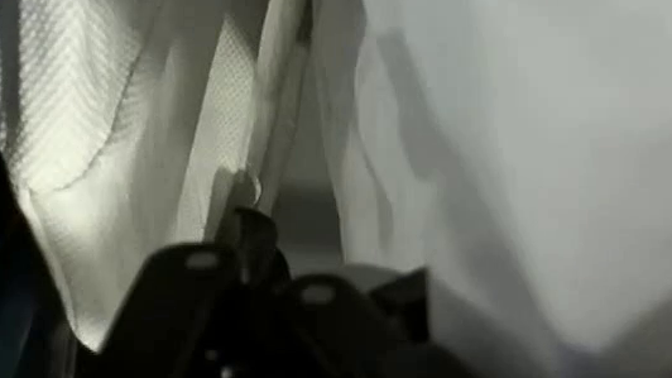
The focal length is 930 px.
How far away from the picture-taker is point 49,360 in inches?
14.27

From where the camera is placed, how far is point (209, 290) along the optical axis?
122 mm

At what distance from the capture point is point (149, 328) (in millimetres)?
116

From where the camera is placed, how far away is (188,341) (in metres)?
0.112

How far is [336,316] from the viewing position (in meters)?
0.119

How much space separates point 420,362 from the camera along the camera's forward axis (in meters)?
0.101

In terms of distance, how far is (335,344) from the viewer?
0.112 metres
